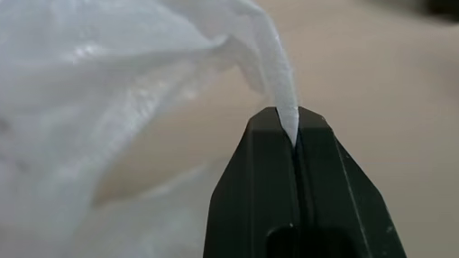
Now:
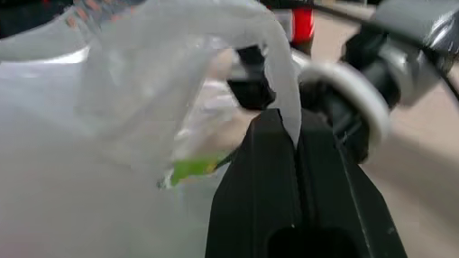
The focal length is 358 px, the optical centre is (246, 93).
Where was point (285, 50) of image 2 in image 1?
moved
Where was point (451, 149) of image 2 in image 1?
out of view
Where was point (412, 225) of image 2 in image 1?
out of view
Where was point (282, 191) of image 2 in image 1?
on the gripper
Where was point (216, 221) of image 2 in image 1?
on the gripper
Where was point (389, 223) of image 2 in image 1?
on the gripper
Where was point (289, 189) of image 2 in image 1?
on the gripper
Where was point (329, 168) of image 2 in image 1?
on the gripper
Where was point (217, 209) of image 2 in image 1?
on the gripper
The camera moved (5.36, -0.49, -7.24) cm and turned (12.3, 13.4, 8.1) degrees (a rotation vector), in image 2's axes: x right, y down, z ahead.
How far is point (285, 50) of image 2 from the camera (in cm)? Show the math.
Same point in image 1: it moved, so can't triangulate
Estimated depth ~ 7.9 cm
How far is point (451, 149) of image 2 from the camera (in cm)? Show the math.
Same point in image 1: out of view, so can't triangulate
Estimated depth ~ 27.7 cm
